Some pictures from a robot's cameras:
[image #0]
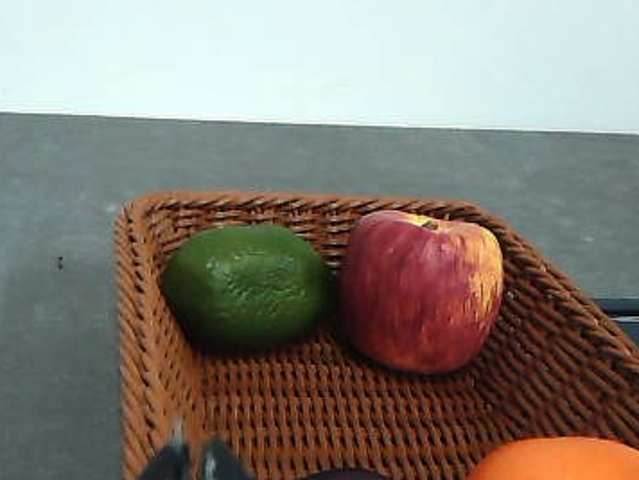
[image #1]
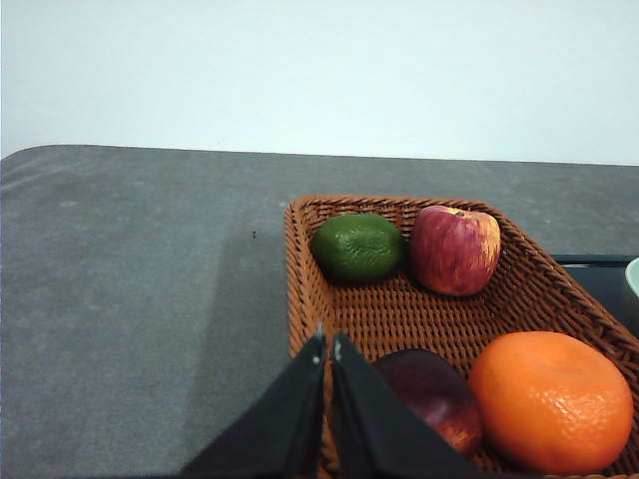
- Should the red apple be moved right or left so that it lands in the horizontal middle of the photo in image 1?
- Left
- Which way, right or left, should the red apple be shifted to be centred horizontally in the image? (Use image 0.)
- Left
